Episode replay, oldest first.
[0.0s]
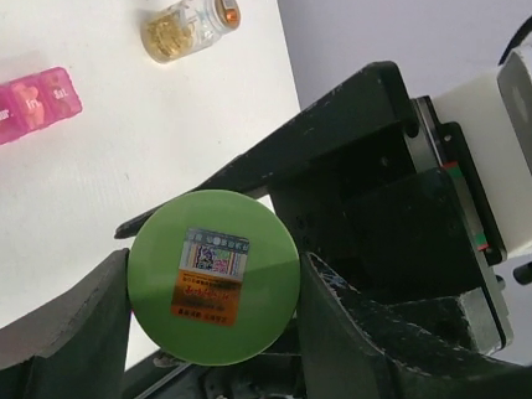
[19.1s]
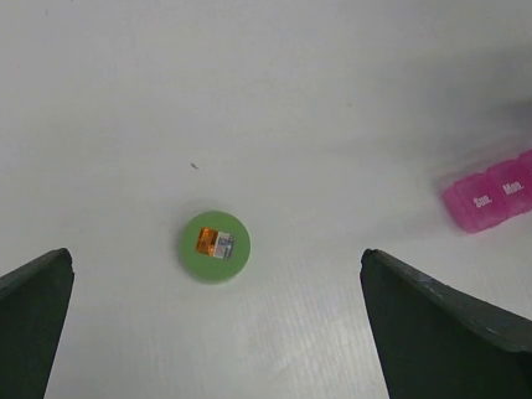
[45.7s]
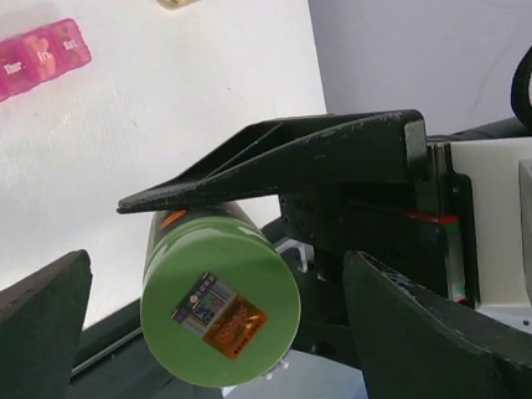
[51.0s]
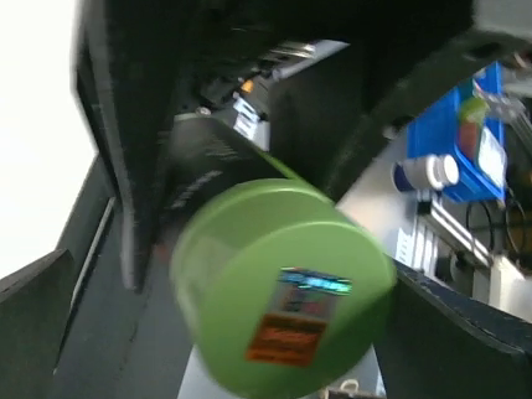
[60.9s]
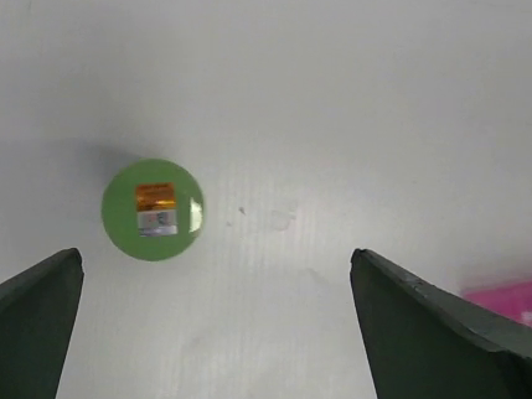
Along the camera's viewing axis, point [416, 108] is 14.8 inches out.
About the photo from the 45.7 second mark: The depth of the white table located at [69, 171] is 16.4 inches.
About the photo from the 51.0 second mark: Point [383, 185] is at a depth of 30.6 inches.
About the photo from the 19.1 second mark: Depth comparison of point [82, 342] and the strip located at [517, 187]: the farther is the strip located at [517, 187].
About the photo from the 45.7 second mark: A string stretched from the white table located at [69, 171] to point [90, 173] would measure 0.9 inches.
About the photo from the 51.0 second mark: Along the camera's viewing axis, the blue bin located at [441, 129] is 31.3 inches out.
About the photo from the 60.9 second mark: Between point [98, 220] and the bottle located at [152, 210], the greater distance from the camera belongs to point [98, 220].
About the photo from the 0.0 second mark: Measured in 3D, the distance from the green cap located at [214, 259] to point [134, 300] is 1.0 inches.
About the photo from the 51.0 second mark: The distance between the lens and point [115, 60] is 4.1 inches.
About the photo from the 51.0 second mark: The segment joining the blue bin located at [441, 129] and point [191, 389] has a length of 22.1 inches.
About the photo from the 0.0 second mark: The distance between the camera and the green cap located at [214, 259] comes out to 5.3 inches.
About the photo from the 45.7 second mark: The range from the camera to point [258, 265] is 5.8 inches.
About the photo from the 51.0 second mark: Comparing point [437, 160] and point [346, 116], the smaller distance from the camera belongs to point [346, 116].
